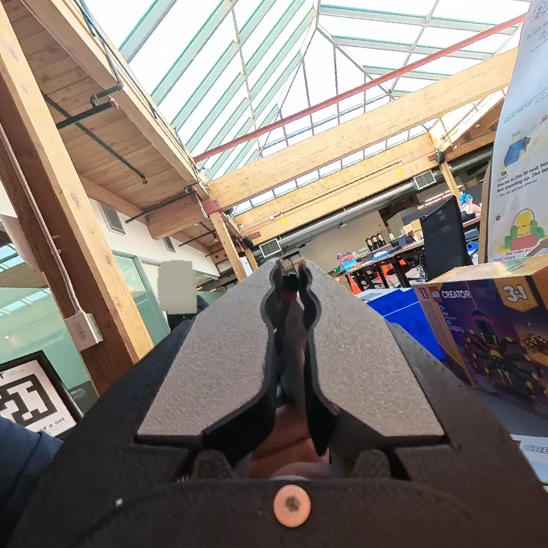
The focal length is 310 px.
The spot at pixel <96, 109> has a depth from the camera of 282.4 cm.
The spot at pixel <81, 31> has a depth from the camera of 253.4 cm.
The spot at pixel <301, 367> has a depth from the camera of 18.3 cm.
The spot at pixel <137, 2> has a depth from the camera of 365.0 cm.
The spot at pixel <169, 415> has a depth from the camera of 6.7 cm.
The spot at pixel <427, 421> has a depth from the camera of 6.4 cm.
